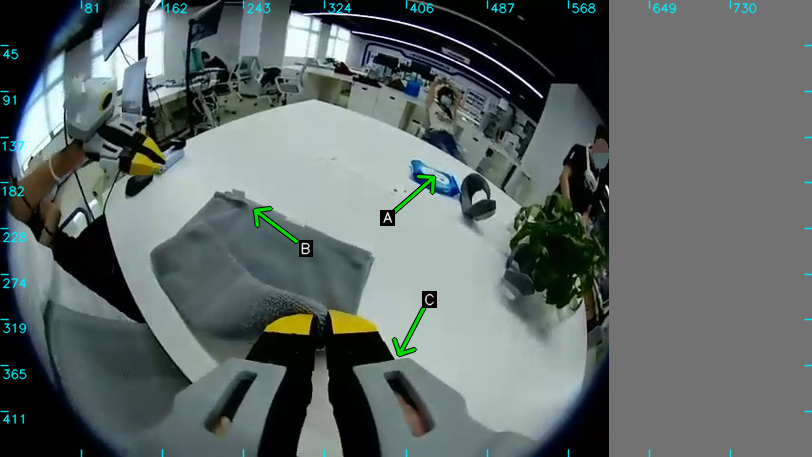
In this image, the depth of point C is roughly 9 in.
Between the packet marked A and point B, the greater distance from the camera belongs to the packet marked A.
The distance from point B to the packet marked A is 21 in.
